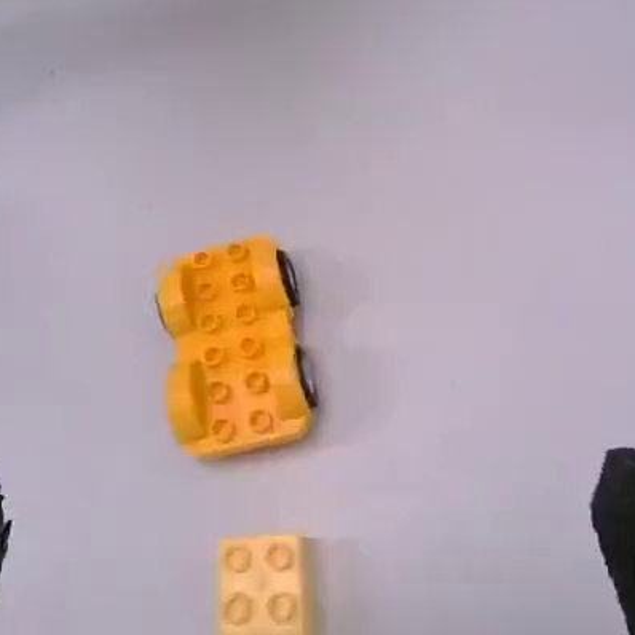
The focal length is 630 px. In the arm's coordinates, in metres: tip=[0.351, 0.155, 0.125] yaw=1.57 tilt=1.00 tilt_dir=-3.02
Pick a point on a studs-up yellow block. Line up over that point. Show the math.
Studs-up yellow block: at (265, 599)
Spot straight below the gripper: (391, 573)
Offset right in the image: about -0.044 m
Offset up in the image: about -0.008 m
Image right, in the arm's axes = (cos(yaw), sin(yaw)) = (cos(1.57), sin(1.57)) = (0.001, 1.000)
Image up, in the arm's axes = (-sin(yaw), cos(yaw)) = (-1.000, 0.001)
Move = offset right * image right + offset up * image up = -0.044 * (0.001, 1.000) + (-0.008) * (-1.000, 0.001) = (0.008, -0.044) m
New position = tip + move = (0.351, 0.155) + (0.008, -0.044) = (0.359, 0.111) m
Distance to move = sqrt(0.008^2 + (-0.044)^2) = 0.045 m
Lined up already (within 0.02 m)? 0.045 >= 0.02, so no
